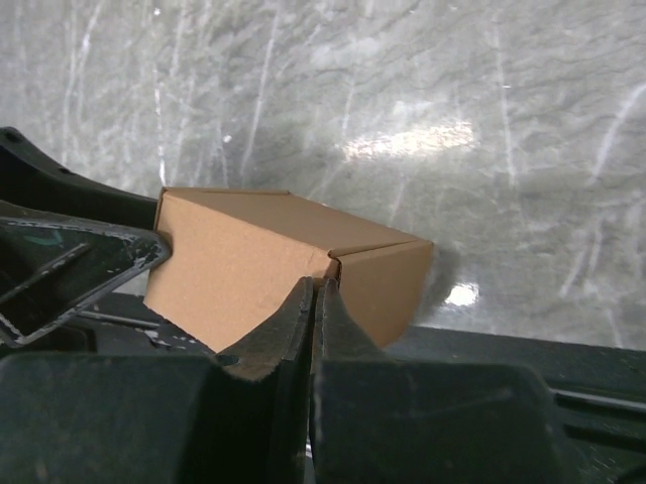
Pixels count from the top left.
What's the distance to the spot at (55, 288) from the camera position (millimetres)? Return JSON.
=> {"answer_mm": 195}
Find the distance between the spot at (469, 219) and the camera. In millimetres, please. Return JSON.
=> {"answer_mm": 216}
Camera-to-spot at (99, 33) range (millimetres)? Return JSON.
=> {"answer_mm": 393}
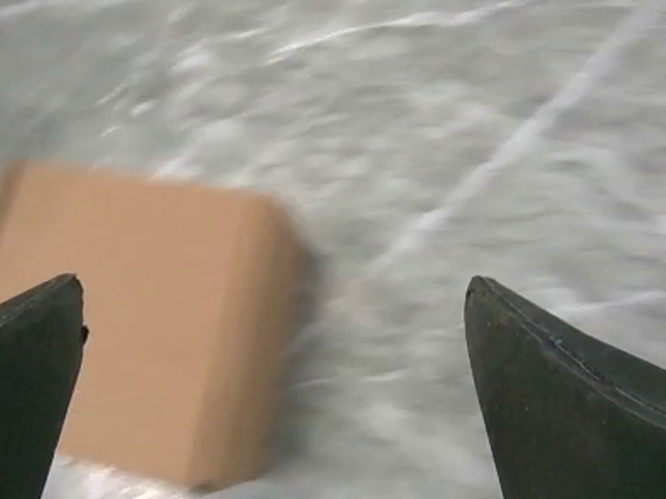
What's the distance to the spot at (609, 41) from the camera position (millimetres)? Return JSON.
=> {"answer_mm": 298}
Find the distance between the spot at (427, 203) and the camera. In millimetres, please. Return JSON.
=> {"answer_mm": 290}
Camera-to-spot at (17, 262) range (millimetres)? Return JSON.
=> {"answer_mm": 242}
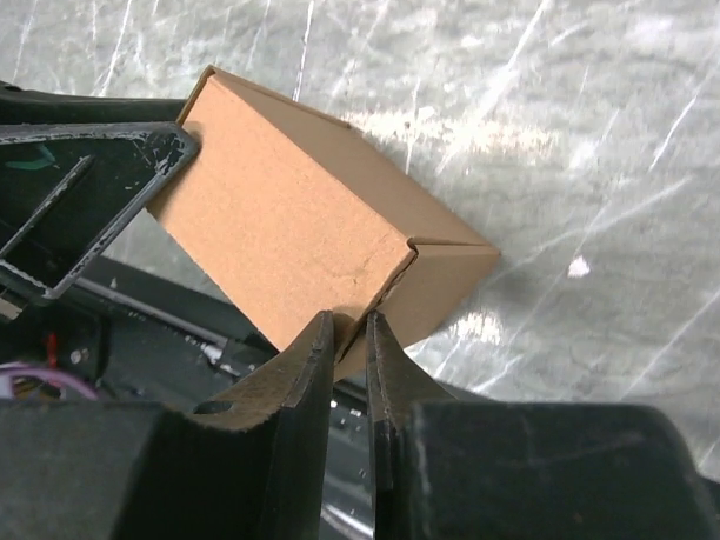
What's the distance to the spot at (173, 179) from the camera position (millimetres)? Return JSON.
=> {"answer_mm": 186}
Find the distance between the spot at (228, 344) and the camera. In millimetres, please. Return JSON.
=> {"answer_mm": 313}
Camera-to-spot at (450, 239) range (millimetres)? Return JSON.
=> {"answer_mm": 167}
